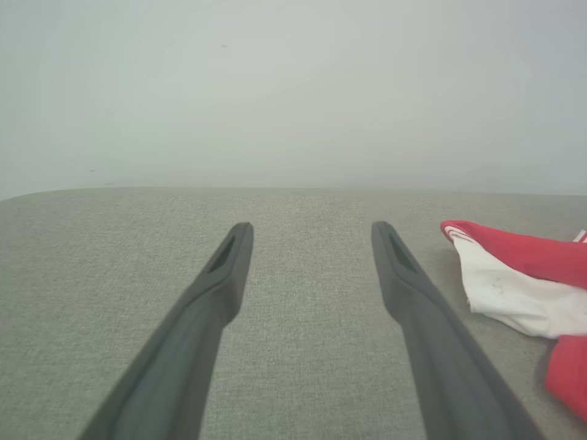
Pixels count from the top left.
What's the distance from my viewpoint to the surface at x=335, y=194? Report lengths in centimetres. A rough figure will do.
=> 40cm
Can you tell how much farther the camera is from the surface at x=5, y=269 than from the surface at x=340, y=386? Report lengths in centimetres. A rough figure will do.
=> 9cm
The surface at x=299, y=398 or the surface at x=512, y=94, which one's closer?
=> The surface at x=299, y=398
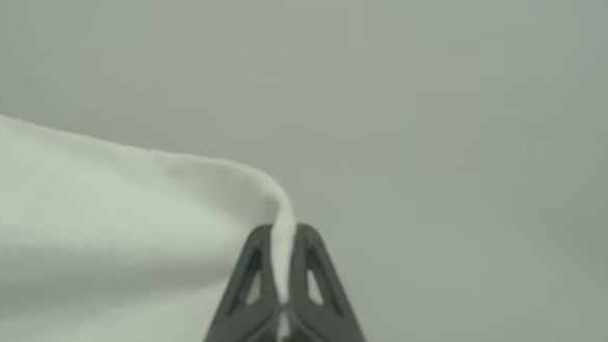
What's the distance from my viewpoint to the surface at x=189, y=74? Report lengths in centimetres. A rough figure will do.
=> 45cm
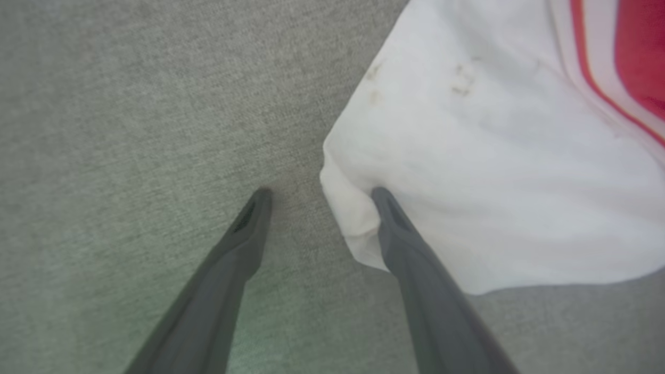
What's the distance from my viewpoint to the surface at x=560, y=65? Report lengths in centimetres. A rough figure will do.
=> 9cm
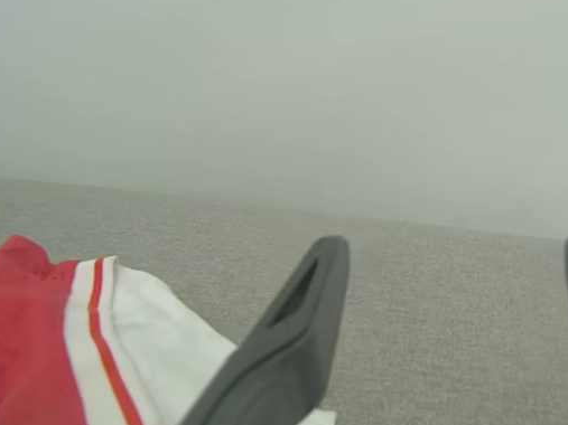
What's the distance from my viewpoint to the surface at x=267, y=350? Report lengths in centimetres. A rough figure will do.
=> 8cm
